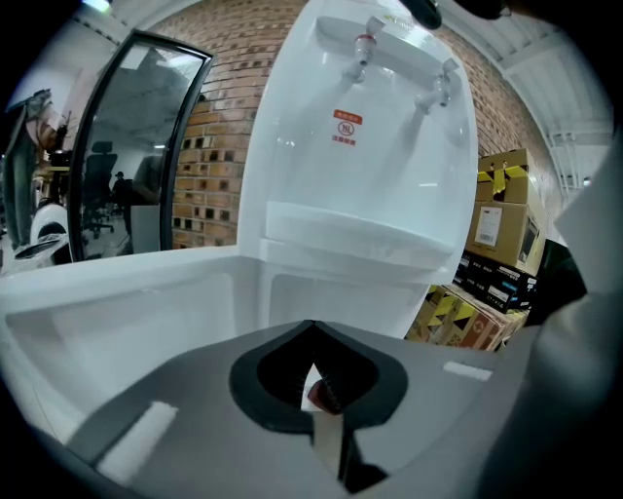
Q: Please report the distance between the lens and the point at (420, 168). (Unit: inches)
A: 6.0 in
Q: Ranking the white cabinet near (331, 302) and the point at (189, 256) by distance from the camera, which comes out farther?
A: the white cabinet near (331, 302)
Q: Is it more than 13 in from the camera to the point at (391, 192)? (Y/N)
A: N
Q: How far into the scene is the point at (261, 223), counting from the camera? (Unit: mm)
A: 135 mm
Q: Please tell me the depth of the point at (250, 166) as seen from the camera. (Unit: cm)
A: 12.2 cm
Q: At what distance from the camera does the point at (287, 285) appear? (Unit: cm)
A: 19.6 cm
